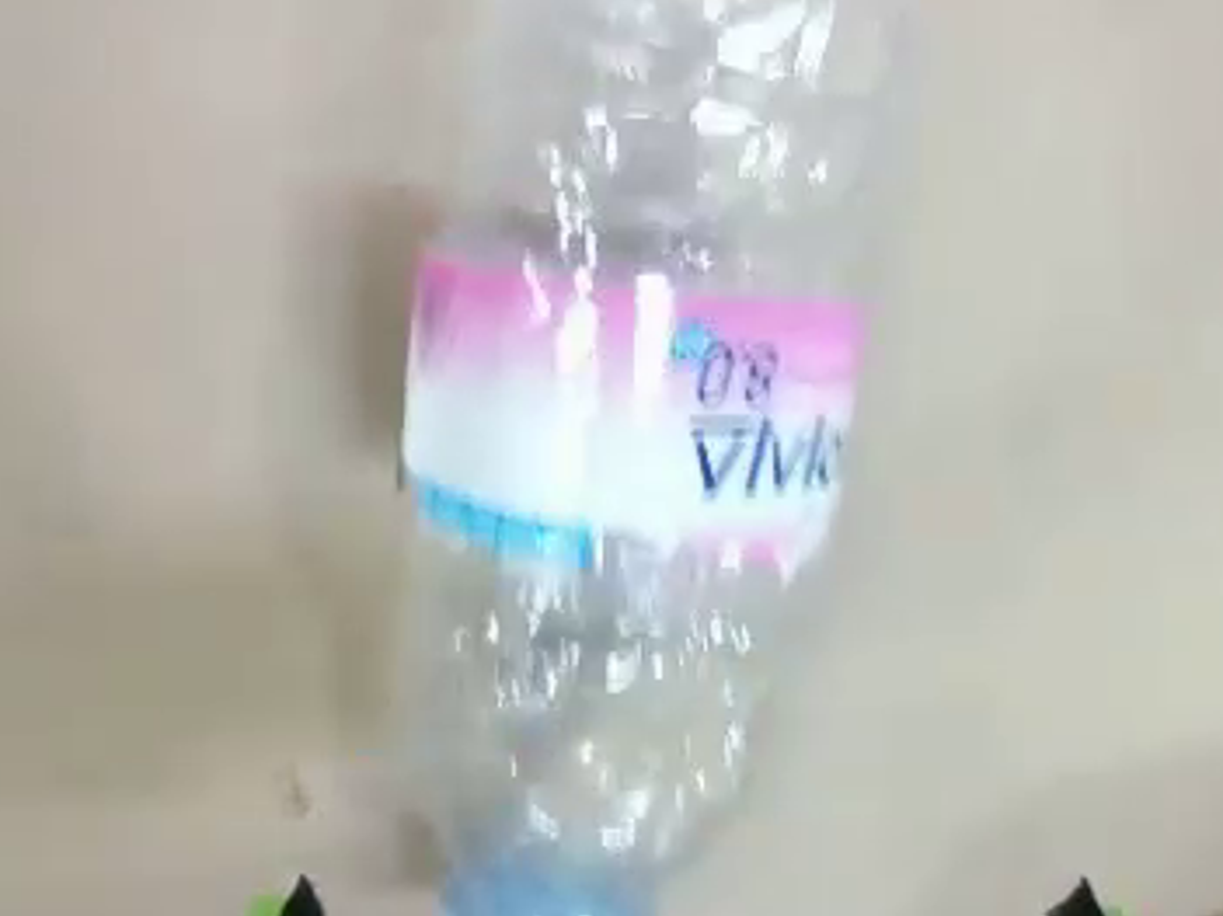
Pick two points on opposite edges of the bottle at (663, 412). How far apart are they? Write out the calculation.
True span ≈ 5.5 cm
Edges: (405, 378), (844, 437)
Span in pixels = √((844 − 405)² + (437 − 378)²) = 443 px
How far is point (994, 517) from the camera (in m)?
0.230
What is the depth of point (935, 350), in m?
0.213
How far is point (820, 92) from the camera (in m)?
0.147
